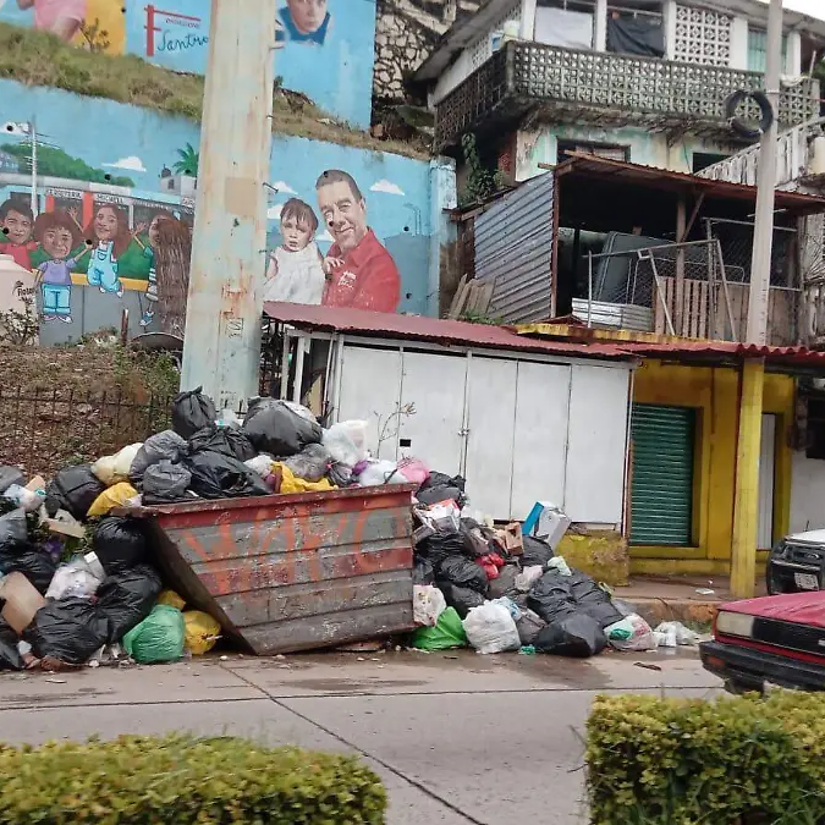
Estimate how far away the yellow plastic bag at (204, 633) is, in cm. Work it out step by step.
Opposite edges: (200, 610), (200, 655)
Physical size ≈ 34.8 cm
Size in the image = 655 − 610 = 45 px
Focal length ≈ 1030 px
Distance from the camera = focal length × physical size / size in the image = 1030 × 34.8 / 45 = 796.5 cm
